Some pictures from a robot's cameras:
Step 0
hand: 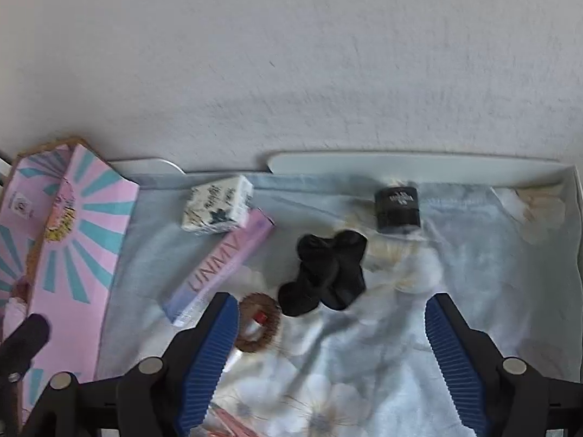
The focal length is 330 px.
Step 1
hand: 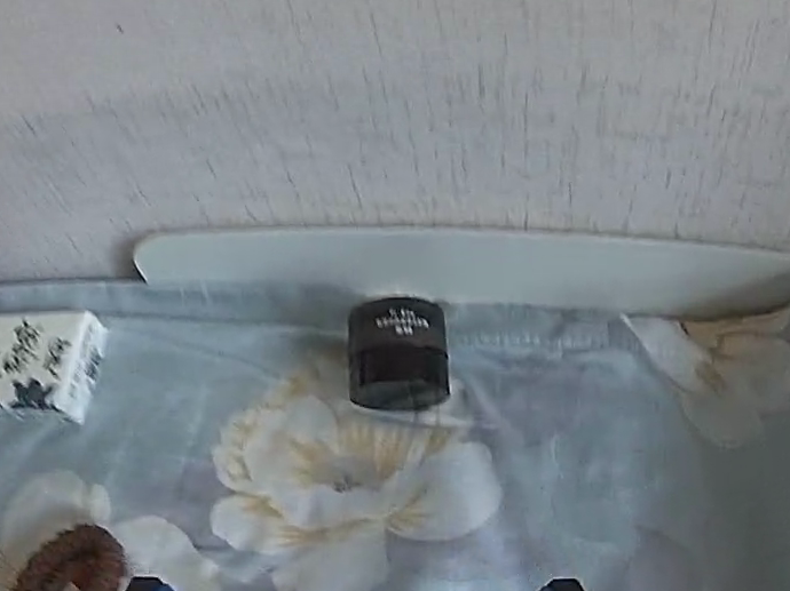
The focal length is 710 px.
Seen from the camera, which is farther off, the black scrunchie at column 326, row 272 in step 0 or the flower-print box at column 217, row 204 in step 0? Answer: The flower-print box
